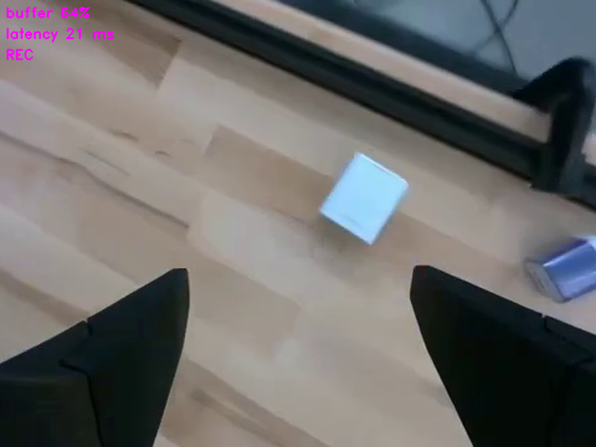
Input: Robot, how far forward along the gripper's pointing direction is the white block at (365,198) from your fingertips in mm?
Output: Roughly 137 mm
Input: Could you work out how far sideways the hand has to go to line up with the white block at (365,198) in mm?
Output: Right: 45 mm
